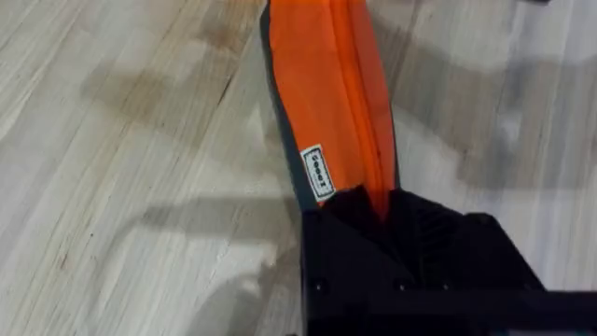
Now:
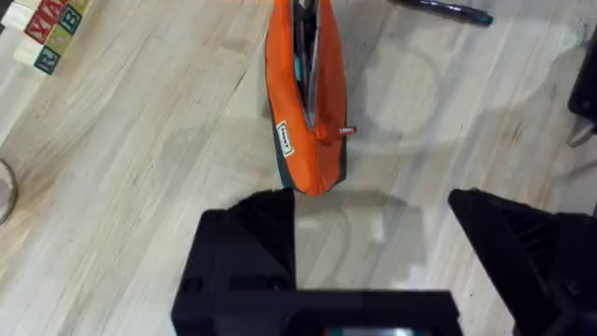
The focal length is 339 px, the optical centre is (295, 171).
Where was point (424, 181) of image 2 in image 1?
[508, 215]
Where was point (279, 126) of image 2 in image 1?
[307, 152]
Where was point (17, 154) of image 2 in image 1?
out of view
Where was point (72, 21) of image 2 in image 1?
out of view
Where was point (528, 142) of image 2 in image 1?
out of view
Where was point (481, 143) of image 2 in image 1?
[569, 154]
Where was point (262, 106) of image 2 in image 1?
[267, 125]
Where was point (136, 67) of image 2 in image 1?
[55, 76]
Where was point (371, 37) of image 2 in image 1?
[405, 20]
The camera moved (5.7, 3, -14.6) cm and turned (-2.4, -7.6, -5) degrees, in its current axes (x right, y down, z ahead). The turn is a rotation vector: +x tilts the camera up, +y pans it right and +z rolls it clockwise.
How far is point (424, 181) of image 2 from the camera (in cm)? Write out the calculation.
Match in image 1: (508, 215)
Lens distortion: small
Without the rotation = (508, 215) rotated by (2.4, 7.6, 5) degrees = (571, 226)
Parallax in x = 571 - 424 = 147 px
Pixels from centre = 571 - 295 = 276 px
Depth = (focal length * move right - pixels from centre * move ahead) / parallax = (339 * 5.7 - 276 * (-14.6)) / 147 = (1932.3 - (-4029.6)) / 147 = 5961.9 / 147 = 40.6 cm
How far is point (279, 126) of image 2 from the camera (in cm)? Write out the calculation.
Match in image 1: (307, 152)
Lens distortion: small
Without the rotation = (307, 152) rotated by (2.4, 7.6, 5) degrees = (355, 140)
Parallax in x = 355 - 279 = 76 px
Pixels from centre = 355 - 295 = 60 px
Depth = (focal length * move right - pixels from centre * move ahead) / parallax = (339 * 5.7 - 60 * (-14.6)) / 76 = (1932.3 - (-876)) / 76 = 2808.3 / 76 = 37.0 cm
